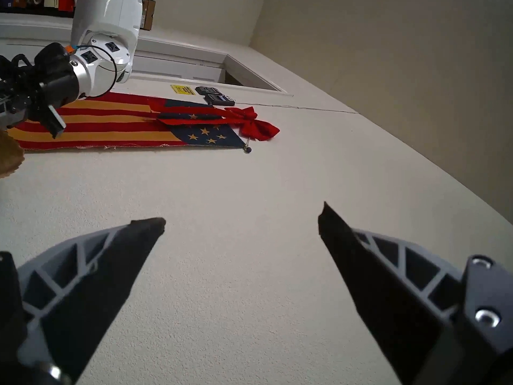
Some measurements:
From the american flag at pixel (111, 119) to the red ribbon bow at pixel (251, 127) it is 20.7 in.
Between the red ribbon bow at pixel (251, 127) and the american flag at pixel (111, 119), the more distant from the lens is the red ribbon bow.
